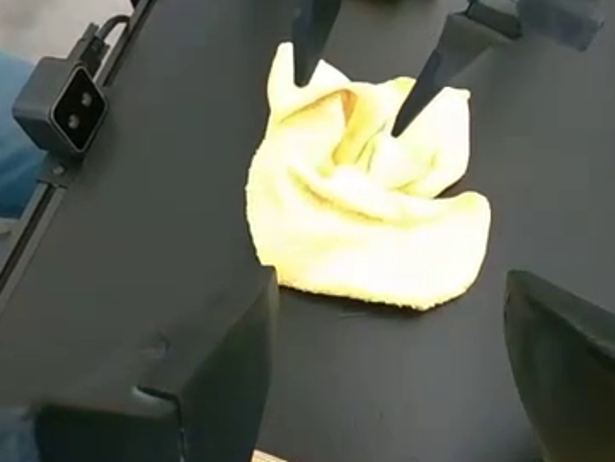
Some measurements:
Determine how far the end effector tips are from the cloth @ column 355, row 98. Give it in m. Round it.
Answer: 0.25 metres
